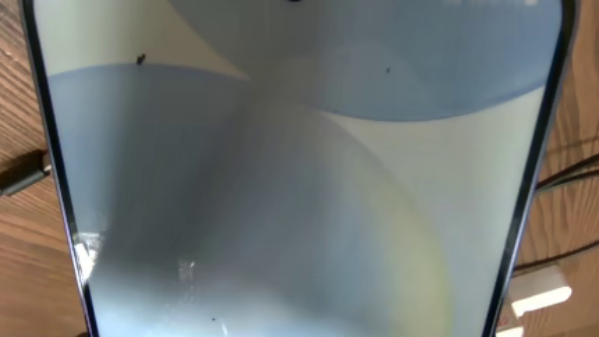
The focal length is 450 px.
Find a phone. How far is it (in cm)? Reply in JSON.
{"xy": [300, 93], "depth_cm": 6.3}
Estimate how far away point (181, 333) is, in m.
0.08
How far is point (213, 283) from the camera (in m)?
0.08
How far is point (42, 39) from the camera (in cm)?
6.2
